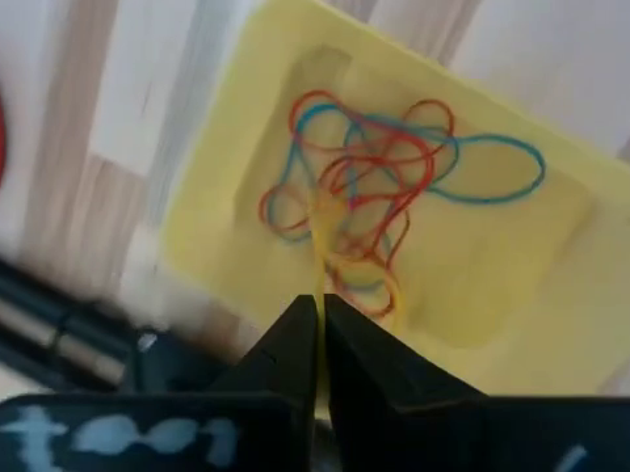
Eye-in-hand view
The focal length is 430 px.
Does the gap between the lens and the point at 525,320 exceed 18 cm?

Yes.

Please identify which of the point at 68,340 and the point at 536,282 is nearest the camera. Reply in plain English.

Should be the point at 536,282.

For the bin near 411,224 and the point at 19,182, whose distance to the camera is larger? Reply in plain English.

the point at 19,182

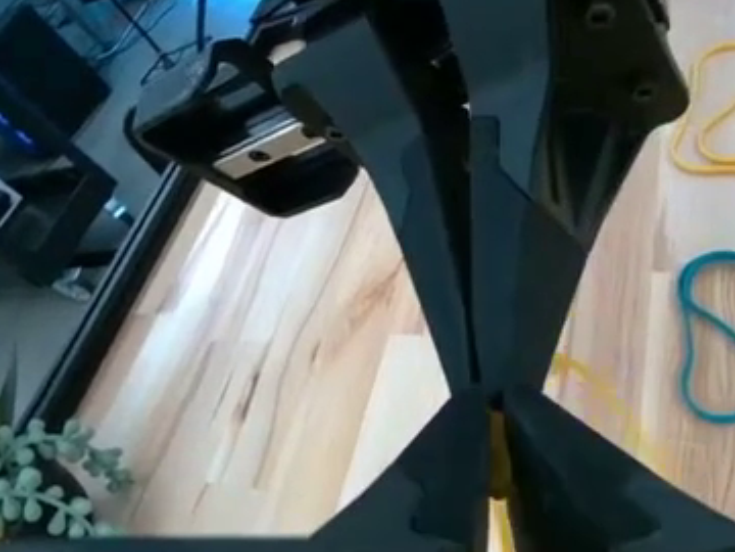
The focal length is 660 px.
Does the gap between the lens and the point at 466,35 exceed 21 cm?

No.

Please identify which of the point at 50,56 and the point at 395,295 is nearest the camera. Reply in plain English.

Should be the point at 395,295.

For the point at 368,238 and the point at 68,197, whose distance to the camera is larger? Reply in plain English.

the point at 68,197

